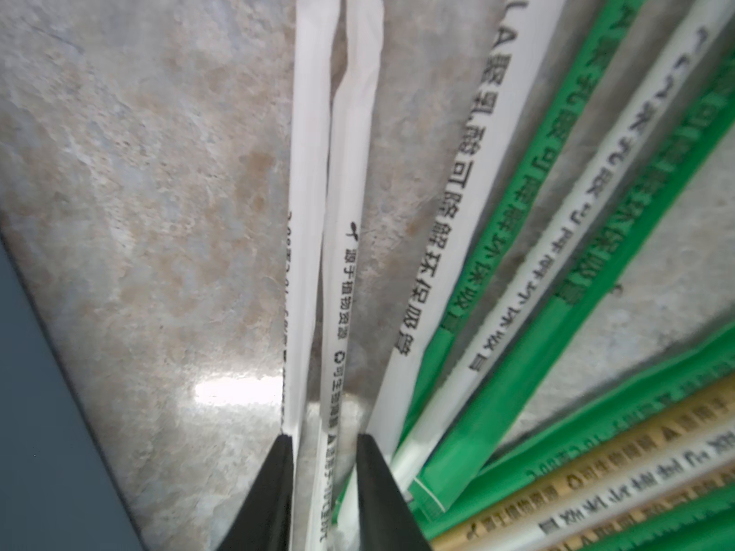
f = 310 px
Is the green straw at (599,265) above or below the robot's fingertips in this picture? Above.
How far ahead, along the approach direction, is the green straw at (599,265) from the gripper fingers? 12mm.
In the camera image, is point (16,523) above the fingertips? No.
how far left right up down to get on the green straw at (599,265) 69mm to the right and 54mm up.
